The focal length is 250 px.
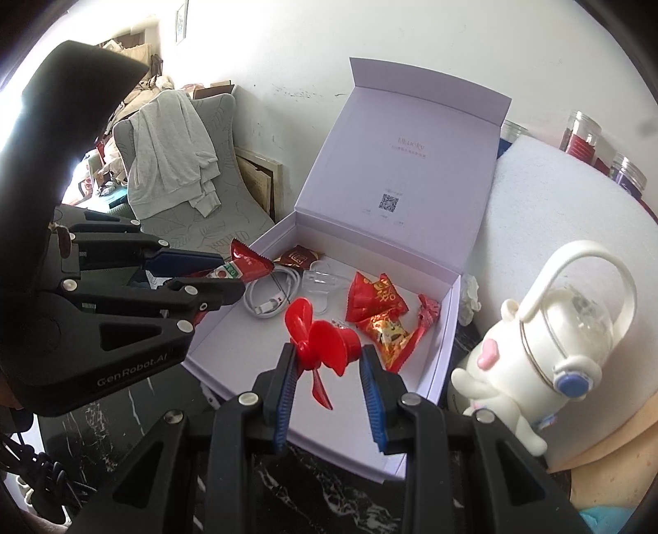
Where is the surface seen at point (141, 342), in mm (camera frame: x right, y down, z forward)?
(-65, 21, 70)

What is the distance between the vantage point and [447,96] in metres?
0.243

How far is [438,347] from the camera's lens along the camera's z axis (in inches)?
8.89

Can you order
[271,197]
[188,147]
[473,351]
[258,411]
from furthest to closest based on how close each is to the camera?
[271,197]
[188,147]
[473,351]
[258,411]

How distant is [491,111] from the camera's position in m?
0.222

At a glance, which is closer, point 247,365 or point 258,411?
point 258,411

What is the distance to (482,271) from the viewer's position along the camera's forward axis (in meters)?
0.259

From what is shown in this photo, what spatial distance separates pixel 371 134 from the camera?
29.0 cm

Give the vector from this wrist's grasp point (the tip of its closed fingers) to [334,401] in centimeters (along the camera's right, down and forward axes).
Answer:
(0.6, 7.1, 8.3)

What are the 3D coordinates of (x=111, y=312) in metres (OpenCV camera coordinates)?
(-0.085, 0.011, 0.073)

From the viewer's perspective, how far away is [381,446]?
0.221 ft

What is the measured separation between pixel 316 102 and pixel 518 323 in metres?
0.696

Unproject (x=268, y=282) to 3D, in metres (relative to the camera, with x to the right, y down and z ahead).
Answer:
(-0.067, -0.002, 0.287)

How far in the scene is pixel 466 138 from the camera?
0.828 ft

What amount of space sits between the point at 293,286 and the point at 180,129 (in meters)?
0.758

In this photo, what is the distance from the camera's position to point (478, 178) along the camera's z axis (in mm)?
249

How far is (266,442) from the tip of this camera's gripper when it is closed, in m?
0.069

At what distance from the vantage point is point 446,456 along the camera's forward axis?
5.0cm

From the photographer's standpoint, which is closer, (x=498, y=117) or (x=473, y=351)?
(x=473, y=351)

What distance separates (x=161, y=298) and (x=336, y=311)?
0.682ft

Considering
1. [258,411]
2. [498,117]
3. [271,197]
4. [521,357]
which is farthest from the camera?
[271,197]

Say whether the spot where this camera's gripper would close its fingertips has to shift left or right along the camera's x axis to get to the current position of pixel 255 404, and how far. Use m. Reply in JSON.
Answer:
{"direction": "left", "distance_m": 0.025}

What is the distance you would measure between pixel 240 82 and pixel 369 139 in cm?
87.2

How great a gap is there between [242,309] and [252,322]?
22mm

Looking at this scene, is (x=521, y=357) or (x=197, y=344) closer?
(x=521, y=357)

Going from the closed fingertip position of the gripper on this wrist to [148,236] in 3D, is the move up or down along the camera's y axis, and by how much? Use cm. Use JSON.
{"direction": "up", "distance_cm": 6.5}

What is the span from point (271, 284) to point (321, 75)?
23.37 inches
